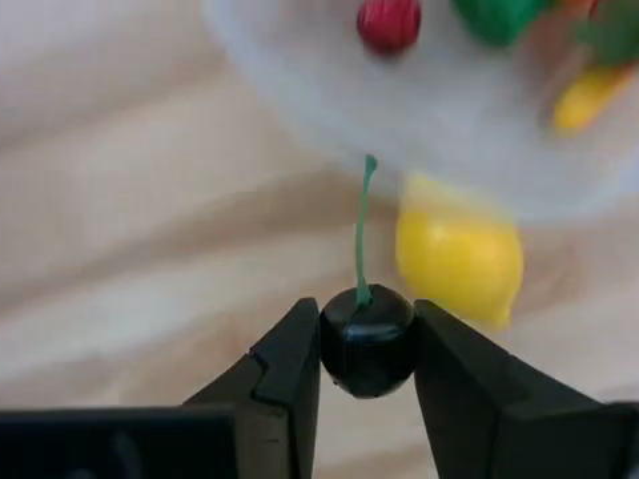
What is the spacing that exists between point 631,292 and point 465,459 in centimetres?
19.1

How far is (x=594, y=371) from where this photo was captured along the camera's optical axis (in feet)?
0.711

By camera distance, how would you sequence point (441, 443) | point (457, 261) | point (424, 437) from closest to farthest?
1. point (441, 443)
2. point (457, 261)
3. point (424, 437)

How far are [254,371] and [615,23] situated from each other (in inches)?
5.90

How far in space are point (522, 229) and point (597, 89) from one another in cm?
7.1

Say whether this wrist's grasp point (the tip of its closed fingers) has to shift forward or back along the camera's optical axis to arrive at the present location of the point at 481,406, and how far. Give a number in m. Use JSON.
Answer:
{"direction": "back", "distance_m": 0.046}

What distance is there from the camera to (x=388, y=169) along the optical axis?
0.172 m

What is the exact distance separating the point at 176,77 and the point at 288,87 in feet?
0.166

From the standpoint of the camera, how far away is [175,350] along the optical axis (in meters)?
0.219

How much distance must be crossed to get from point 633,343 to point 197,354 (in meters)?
0.221

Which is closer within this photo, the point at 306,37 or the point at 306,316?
the point at 306,316

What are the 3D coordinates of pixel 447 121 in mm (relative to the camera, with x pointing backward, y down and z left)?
(-194, -53, -58)

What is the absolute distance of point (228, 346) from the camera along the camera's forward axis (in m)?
0.218

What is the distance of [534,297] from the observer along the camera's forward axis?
210 mm

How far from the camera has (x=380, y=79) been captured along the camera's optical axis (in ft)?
0.627

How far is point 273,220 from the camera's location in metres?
0.206

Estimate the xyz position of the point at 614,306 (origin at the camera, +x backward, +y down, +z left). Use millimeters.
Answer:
(-210, 33, -146)

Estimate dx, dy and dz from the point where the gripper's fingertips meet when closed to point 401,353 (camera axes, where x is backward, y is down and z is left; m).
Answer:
(0.019, 0.004, -0.006)

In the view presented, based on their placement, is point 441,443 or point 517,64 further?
point 517,64

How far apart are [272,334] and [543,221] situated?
0.551 ft

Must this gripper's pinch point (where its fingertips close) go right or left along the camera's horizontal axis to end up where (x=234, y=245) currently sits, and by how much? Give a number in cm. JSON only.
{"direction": "left", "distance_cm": 5.2}

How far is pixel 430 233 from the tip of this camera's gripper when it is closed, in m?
0.069

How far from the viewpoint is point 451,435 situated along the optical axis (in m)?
0.075

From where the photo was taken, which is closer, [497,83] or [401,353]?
[401,353]

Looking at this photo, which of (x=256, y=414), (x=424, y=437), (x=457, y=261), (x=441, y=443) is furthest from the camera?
(x=424, y=437)

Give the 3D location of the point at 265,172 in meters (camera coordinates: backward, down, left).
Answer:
(-0.201, -0.031, 0.025)

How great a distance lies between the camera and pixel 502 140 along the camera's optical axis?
7.70 inches
